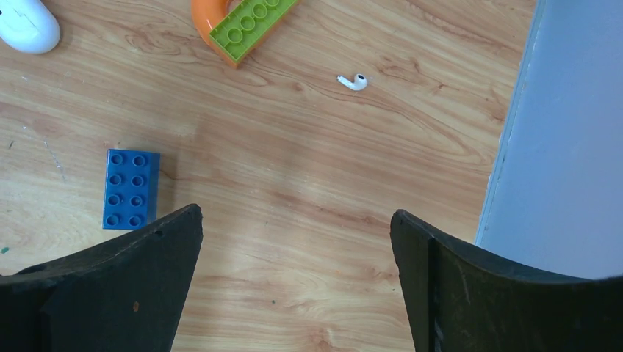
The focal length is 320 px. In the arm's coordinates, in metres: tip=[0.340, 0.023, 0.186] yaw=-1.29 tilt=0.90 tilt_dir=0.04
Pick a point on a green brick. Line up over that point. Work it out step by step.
Green brick: pixel (256, 15)
Going straight down, the gripper lands at: (255, 191)
Gap right in the image ≈ -0.003 m
Gap up in the image ≈ 0.158 m
Image right, in the arm's axes = (cos(yaw), sin(yaw)) = (cos(-1.29), sin(-1.29)) = (0.277, -0.961)
Image up, in the arm's axes = (-sin(yaw), cos(yaw)) = (0.961, 0.277)
Move = gap right × image right + gap up × image up = -0.003 × (0.277, -0.961) + 0.158 × (0.961, 0.277) = (0.151, 0.047) m
New position = tip + move = (0.340, 0.023) + (0.151, 0.047) = (0.491, 0.070) m
Distance to move = √(0.151² + 0.047²) = 0.158 m
Lined up to begin with (within 0.02 m)? 0.158 ≥ 0.02, so no
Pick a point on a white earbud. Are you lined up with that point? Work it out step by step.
White earbud: pixel (358, 84)
Going straight down, the gripper lands at: (255, 191)
Gap right in the image ≈ 0.107 m
Gap up in the image ≈ 0.112 m
Image right, in the arm's axes = (cos(yaw), sin(yaw)) = (cos(-1.29), sin(-1.29)) = (0.277, -0.961)
Image up, in the arm's axes = (-sin(yaw), cos(yaw)) = (0.961, 0.277)
Move = gap right × image right + gap up × image up = 0.107 × (0.277, -0.961) + 0.112 × (0.961, 0.277) = (0.137, -0.072) m
New position = tip + move = (0.340, 0.023) + (0.137, -0.072) = (0.477, -0.049) m
Distance to move = √(0.137² + (-0.072)²) = 0.155 m
Lined up (within 0.02 m)? 0.155 ≥ 0.02, so no
